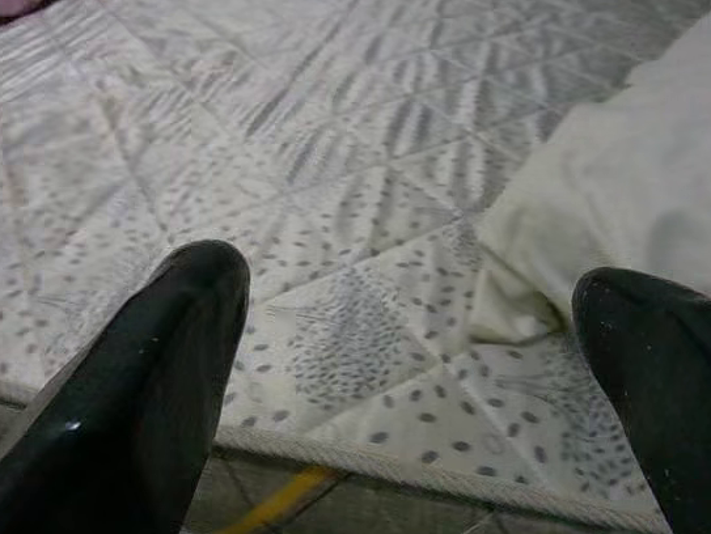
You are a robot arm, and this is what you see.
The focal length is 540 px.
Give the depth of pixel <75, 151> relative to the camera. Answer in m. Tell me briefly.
The estimated depth of pixel <75, 151> from the camera is 0.514 metres.
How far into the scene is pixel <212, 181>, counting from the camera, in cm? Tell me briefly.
Measured from the camera, pixel <212, 181> is 46.0 centimetres away.
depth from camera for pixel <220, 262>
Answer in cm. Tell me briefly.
Measured from the camera, pixel <220, 262> is 9.3 centimetres away.
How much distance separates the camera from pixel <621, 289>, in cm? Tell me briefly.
Along the camera's viewing axis, pixel <621, 289> is 8.5 centimetres out.
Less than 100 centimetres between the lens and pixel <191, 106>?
yes
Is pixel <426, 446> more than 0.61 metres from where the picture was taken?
no
